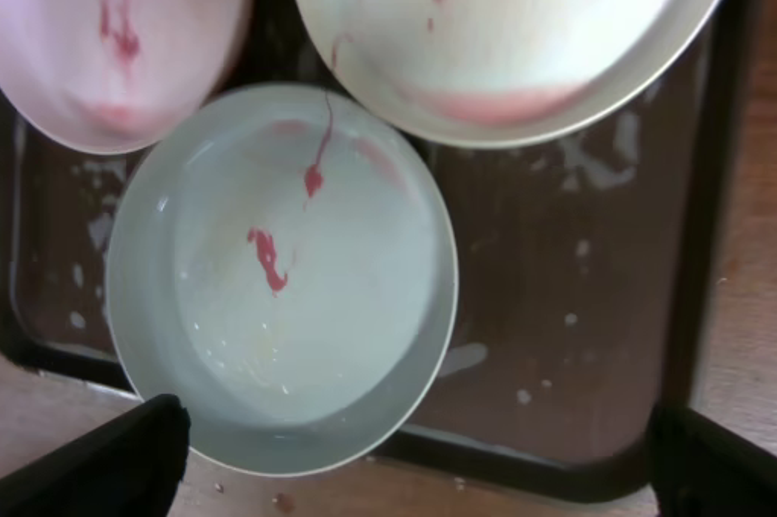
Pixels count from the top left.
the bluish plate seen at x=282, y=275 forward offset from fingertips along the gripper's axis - 16.1 cm
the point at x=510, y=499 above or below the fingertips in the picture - below
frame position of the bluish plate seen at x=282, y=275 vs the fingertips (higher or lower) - higher
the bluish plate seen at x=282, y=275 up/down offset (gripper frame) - 5.6 cm down
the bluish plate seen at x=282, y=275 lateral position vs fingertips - 7.2 cm left
